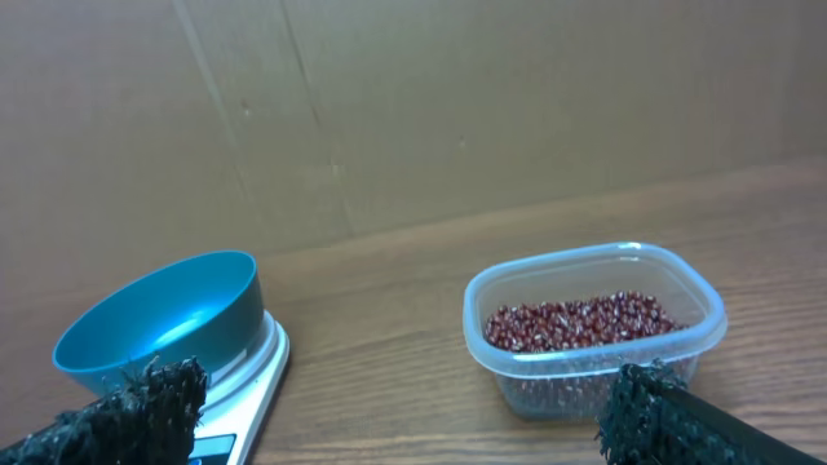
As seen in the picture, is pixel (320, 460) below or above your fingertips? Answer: Below.
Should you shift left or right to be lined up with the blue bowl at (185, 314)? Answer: Left.
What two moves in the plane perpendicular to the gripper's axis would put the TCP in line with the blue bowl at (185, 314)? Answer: 23.6 cm to the left, 18.9 cm down.
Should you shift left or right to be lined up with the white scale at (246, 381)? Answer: Left.
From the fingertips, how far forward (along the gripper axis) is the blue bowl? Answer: 28.7 cm.
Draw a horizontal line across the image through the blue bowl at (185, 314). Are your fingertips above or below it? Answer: Below.
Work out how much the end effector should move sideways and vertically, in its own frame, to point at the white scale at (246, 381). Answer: 14.2 cm to the left, 19.5 cm down.
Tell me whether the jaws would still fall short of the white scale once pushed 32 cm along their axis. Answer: Nope.
